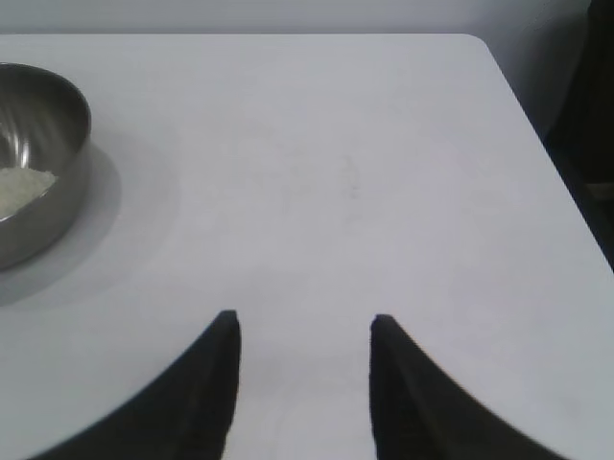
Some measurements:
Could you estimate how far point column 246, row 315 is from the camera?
Looks like 31.1 centimetres.

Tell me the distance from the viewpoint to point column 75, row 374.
The camera is 28.6 centimetres from point column 75, row 374.

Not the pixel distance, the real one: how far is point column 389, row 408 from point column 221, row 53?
The distance is about 47.1 centimetres.

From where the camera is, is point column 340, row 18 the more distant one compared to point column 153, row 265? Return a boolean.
True

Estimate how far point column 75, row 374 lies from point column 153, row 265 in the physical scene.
Estimated: 8.1 centimetres.

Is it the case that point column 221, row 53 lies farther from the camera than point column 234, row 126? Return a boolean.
True

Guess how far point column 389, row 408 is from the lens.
It's 10.0 centimetres away.

